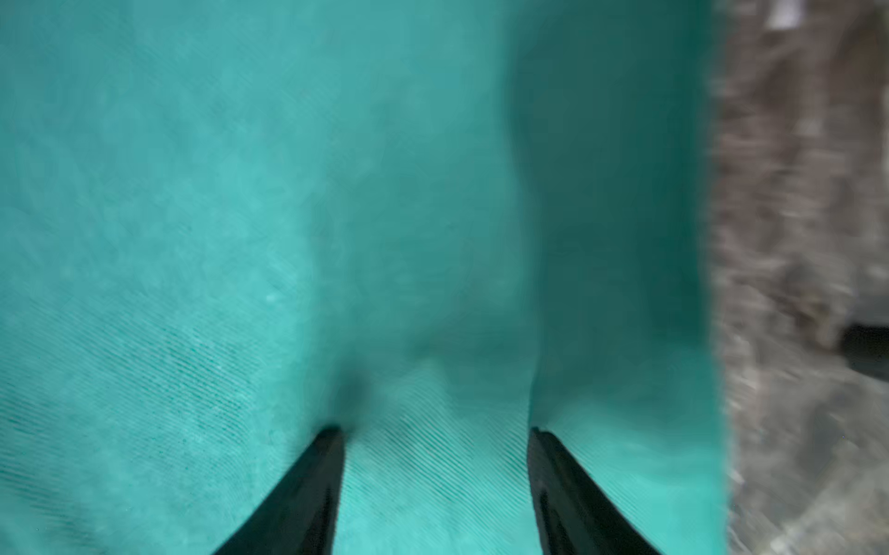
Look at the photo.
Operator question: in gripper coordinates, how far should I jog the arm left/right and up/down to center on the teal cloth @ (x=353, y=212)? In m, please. Move the gripper 0.023 metres left and 0.063 metres up.
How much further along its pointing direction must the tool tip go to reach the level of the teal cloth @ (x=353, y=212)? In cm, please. I'd say 2.1 centimetres.
